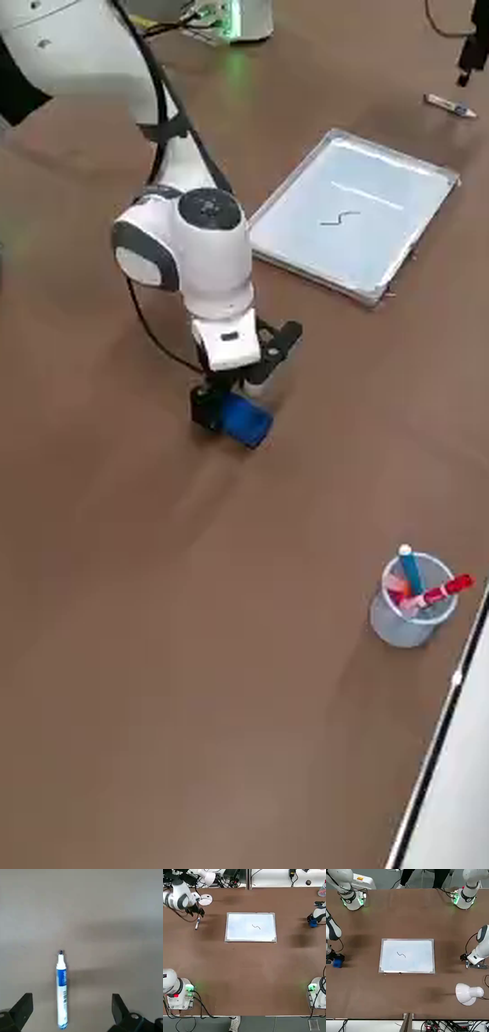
| the marker at <61, 995> depth estimate | 0.234 meters |
| pixel <105, 914> depth | 0.227 meters |
| pixel <1, 918> camera range | 0.230 meters |
| distance from the marker at <61, 995> to pixel <1, 905> | 0.183 meters |
| camera range to pixel <154, 996> | 0.247 meters |
